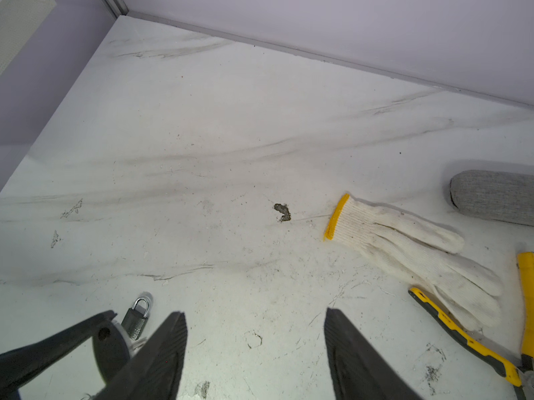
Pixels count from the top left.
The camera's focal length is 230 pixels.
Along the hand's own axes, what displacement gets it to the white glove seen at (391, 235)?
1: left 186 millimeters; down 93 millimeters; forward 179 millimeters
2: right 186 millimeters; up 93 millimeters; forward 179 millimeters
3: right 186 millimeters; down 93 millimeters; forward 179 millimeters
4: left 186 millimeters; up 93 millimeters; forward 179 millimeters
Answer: 3: right 186 millimeters; down 93 millimeters; forward 179 millimeters
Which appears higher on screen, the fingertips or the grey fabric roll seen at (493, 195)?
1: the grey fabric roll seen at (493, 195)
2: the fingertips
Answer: 1: the grey fabric roll seen at (493, 195)
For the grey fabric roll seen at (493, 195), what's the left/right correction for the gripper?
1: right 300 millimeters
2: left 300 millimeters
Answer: 1: right 300 millimeters
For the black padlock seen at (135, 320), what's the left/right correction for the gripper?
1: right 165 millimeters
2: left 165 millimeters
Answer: 2: left 165 millimeters
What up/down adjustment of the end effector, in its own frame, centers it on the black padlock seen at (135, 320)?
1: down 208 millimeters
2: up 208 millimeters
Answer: 1: down 208 millimeters
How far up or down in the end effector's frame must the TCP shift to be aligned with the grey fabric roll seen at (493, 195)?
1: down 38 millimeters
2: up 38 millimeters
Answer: 1: down 38 millimeters
